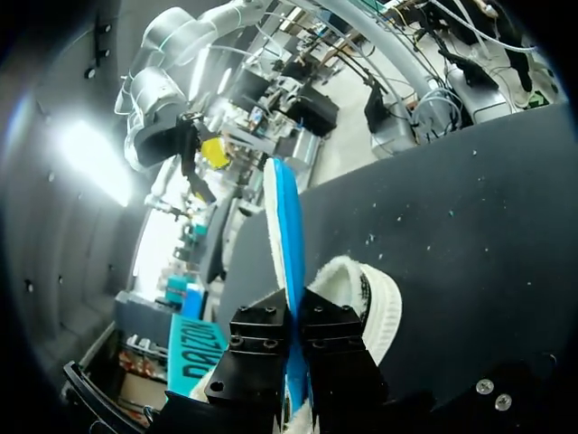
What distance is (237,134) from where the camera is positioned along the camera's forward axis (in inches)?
76.35

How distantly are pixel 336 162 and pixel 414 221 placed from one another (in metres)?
1.671

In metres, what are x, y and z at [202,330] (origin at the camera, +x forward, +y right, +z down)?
(0.438, -0.273, 0.305)

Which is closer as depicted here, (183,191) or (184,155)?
(184,155)

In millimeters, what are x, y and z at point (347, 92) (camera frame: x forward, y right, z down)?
(2077, 671, -1779)

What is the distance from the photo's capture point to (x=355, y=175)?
24.5 cm

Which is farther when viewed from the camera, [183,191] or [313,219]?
[183,191]

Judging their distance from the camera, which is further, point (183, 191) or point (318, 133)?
point (318, 133)

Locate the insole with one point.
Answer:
[287,218]

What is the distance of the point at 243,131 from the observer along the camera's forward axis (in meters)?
1.951

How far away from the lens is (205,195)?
282 millimetres

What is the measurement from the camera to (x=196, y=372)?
0.228 metres

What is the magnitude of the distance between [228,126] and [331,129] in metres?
1.172

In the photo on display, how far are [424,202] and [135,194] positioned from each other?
222.46 inches

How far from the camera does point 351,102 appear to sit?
187.7cm

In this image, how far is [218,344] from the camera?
38.4cm

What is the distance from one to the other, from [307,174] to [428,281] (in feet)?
6.190

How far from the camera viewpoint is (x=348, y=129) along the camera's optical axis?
173.7cm
